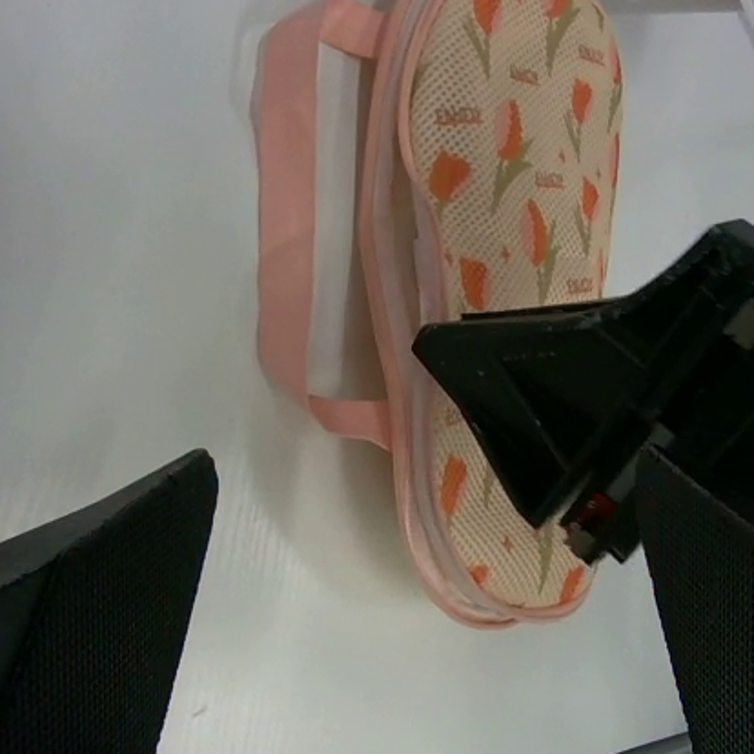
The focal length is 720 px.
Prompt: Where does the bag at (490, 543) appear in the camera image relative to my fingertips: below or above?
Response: below

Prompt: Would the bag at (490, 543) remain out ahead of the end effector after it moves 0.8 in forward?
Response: yes

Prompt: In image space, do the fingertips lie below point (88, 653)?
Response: no

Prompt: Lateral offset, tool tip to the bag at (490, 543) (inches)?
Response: right: 1.1 in

